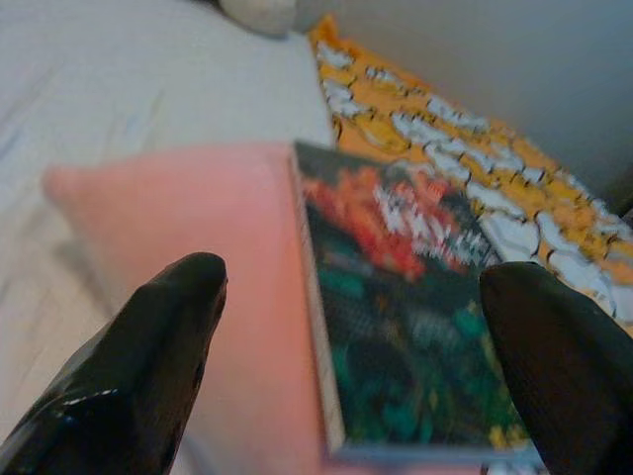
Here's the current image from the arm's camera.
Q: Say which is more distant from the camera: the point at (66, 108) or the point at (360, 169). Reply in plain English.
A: the point at (66, 108)
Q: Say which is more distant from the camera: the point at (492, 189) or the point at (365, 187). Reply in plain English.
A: the point at (492, 189)
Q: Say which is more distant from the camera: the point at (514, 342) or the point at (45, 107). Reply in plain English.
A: the point at (45, 107)
